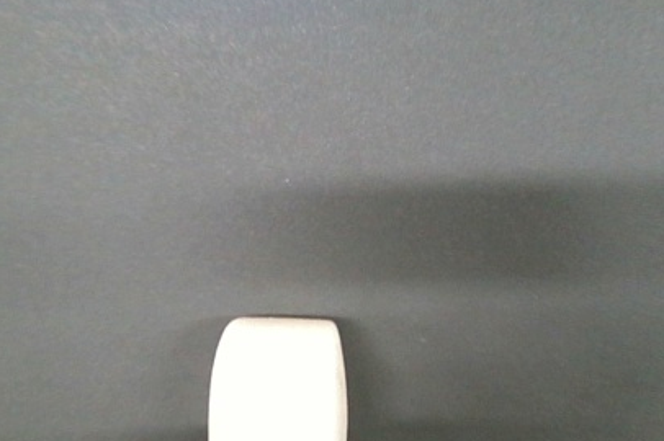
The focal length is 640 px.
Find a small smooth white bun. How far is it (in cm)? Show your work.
Pixel: (280, 420)
Endpoints: (208, 421), (347, 421)
Apparent size = 347 - 208 = 139 px
Real size ≈ 3.8 cm
Distance = focal length · real size / apparent size = 640 · 3.8 / 139 = 17.5 cm
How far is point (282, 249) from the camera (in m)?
0.19
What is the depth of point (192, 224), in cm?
19.0
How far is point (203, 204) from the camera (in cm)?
18.8
